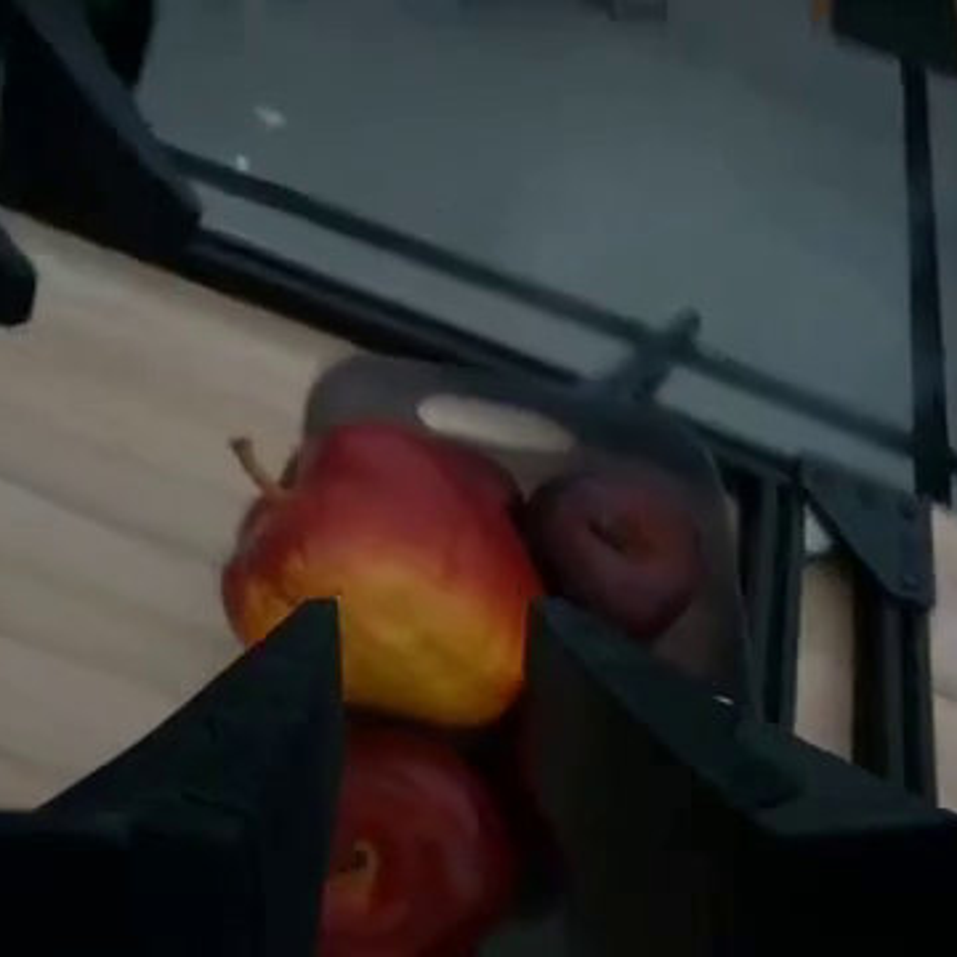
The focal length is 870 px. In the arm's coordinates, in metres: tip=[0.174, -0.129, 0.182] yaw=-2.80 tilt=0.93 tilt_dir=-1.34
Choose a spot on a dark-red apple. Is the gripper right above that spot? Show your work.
Dark-red apple: at (618, 543)
Where the gripper would land: (305, 869)
Gap right in the picture: about 0.089 m
Gap up in the picture: about 0.086 m
Picture right, in the arm's axes = (cos(yaw), sin(yaw)) = (cos(-2.80), sin(-2.80)) = (-0.942, -0.335)
Picture up, in the arm's axes = (-sin(yaw), cos(yaw)) = (0.335, -0.942)
Move = gap right * picture right + gap up * picture up = 0.089 * (-0.942, -0.335) + 0.086 * (0.335, -0.942) = (-0.055, -0.111) m
New position = tip + move = (0.174, -0.129) + (-0.055, -0.111) = (0.119, -0.240) m
Distance to move = sqrt((-0.055)^2 + (-0.111)^2) = 0.124 m
Lined up (within 0.02 m)? 0.124 >= 0.02, so no
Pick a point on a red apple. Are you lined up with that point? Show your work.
Red apple: at (392, 849)
Where the gripper would land: (305, 869)
Gap right in the picture: about 0.013 m
Gap up in the picture: about -0.007 m (as if seen from straight overhead; perspective puts the point's pixel above the landing spot)
Picture right, in the arm's axes = (cos(yaw), sin(yaw)) = (cos(-2.80), sin(-2.80)) = (-0.942, -0.335)
Picture up, in the arm's axes = (-sin(yaw), cos(yaw)) = (0.335, -0.942)
Move = gap right * picture right + gap up * picture up = 0.013 * (-0.942, -0.335) + (-0.007) * (0.335, -0.942) = (-0.015, 0.002) m
New position = tip + move = (0.174, -0.129) + (-0.015, 0.002) = (0.159, -0.127) m
Distance to move = sqrt((-0.015)^2 + 0.002^2) = 0.015 m
Lined up (within 0.02 m)? 0.015 < 0.02, so yes
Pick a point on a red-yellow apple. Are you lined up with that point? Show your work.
Red-yellow apple: at (378, 575)
Where the gripper would land: (305, 869)
Gap right in the picture: about 0.006 m
Gap up in the picture: about 0.049 m
Picture right, in the arm's axes = (cos(yaw), sin(yaw)) = (cos(-2.80), sin(-2.80)) = (-0.942, -0.335)
Picture up, in the arm's axes = (-sin(yaw), cos(yaw)) = (0.335, -0.942)
Move = gap right * picture right + gap up * picture up = 0.006 * (-0.942, -0.335) + 0.049 * (0.335, -0.942) = (0.011, -0.048) m
New position = tip + move = (0.174, -0.129) + (0.011, -0.048) = (0.185, -0.177) m
Distance to move = sqrt(0.011^2 + (-0.048)^2) = 0.049 m
Lined up (within 0.02 m)? 0.049 >= 0.02, so no
